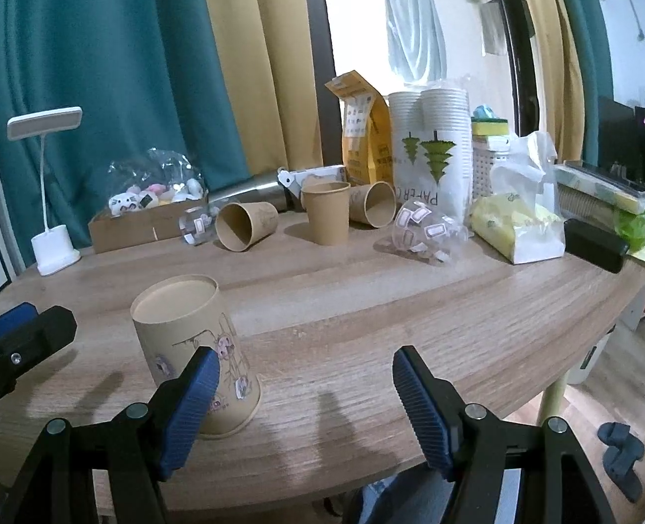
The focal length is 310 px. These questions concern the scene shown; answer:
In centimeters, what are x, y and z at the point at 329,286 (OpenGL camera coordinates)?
(0.7, -2.5, -32.2)

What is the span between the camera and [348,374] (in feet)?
0.67

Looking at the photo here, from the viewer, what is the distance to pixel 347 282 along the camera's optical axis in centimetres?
32.7

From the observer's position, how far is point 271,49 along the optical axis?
495mm

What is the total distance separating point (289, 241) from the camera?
460 millimetres

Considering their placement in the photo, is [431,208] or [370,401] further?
[431,208]

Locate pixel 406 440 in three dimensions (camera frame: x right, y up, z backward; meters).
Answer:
(0.049, -0.101, -0.149)

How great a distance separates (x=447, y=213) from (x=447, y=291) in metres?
0.17

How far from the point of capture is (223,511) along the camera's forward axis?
114 mm

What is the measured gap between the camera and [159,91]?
0.53m

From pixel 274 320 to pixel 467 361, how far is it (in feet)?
0.56

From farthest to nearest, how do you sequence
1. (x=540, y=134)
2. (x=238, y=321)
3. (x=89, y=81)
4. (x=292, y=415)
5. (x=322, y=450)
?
(x=89, y=81) → (x=540, y=134) → (x=238, y=321) → (x=292, y=415) → (x=322, y=450)

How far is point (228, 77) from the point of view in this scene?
49.0 centimetres

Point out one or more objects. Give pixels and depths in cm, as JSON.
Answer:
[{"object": "pale wooden tabletop", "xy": [360, 311], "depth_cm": 27.6}]

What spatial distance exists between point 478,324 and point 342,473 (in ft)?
0.55

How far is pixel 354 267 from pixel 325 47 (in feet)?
2.00

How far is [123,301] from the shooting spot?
0.32m

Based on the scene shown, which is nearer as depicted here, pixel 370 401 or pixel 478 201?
pixel 370 401
